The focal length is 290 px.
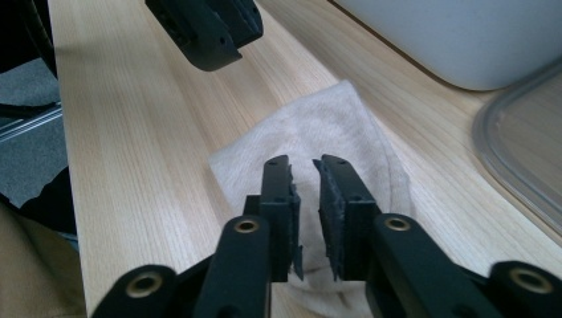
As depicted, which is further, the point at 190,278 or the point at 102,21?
the point at 102,21

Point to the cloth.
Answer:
[334, 122]

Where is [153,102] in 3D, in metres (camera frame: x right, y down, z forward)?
(-0.088, -0.039, 0.199)

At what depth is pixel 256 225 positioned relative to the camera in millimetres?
65

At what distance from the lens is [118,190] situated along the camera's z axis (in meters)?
0.166

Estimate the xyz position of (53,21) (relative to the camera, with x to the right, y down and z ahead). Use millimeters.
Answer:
(-219, -132, 276)

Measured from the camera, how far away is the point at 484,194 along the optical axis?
13.7 centimetres

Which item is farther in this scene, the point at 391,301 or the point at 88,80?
the point at 88,80

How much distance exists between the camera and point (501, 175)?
137 millimetres

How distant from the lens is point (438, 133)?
157 millimetres

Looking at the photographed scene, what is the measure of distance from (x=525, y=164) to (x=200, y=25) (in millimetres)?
165

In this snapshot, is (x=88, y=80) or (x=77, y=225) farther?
(x=88, y=80)

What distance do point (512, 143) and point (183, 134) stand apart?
0.184 m

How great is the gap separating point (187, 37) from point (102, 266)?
0.390 feet

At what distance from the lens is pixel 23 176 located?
1095 millimetres

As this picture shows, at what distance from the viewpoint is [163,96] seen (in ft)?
0.662

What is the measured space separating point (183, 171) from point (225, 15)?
0.087 metres

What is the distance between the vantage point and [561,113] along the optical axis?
152 mm
